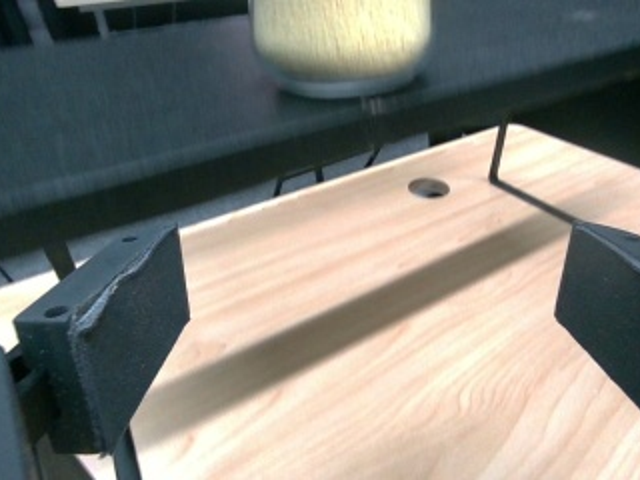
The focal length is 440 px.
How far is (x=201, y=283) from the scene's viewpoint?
0.38m

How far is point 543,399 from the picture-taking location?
26.9 cm

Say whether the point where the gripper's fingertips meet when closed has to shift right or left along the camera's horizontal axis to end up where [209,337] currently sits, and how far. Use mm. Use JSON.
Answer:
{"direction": "left", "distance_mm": 97}

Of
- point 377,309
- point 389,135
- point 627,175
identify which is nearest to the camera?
point 389,135

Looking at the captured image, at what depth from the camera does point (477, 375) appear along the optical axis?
0.941ft

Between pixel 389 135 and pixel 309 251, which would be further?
pixel 309 251

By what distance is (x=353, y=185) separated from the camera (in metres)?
0.51

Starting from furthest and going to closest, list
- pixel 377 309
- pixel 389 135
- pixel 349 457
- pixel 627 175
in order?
1. pixel 627 175
2. pixel 377 309
3. pixel 349 457
4. pixel 389 135

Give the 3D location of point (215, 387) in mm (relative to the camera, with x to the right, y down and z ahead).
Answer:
(-70, 98, 293)

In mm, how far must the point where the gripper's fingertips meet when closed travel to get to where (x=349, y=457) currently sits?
178

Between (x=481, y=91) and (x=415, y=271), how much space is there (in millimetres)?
220

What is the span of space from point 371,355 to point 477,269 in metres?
0.14

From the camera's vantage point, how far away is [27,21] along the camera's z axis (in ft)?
5.71

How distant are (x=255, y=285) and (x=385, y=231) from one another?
141 mm

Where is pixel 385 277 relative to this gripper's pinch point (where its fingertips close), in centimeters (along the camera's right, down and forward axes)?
(4.2, 2.4, 26.1)

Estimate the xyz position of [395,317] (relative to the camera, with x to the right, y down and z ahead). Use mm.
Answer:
(58, 59, 334)

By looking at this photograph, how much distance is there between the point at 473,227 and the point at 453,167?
0.14 meters

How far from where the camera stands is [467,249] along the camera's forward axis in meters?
0.40

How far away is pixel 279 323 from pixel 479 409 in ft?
0.50

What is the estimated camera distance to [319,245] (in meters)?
0.42

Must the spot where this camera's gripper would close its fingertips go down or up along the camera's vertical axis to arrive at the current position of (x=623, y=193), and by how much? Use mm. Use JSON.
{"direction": "up", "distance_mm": 59}

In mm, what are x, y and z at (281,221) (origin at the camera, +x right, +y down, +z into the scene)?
(-40, -20, 453)

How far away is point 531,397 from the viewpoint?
10.64 inches

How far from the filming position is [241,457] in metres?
0.25

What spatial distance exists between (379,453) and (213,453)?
0.318 ft

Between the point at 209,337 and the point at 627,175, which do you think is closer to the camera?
the point at 209,337
